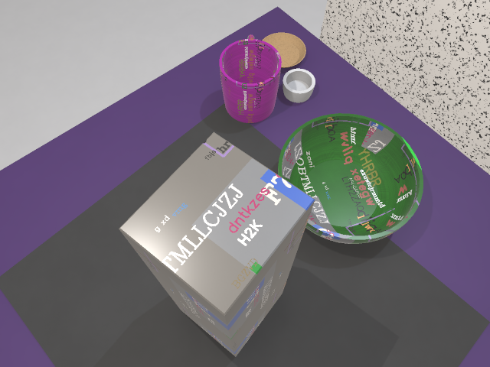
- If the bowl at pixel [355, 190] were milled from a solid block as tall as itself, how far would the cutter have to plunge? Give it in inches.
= 2.1
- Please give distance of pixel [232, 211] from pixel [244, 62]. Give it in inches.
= 14.9
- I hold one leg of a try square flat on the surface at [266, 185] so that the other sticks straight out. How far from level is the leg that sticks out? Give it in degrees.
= 90
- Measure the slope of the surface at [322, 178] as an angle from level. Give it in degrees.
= 0
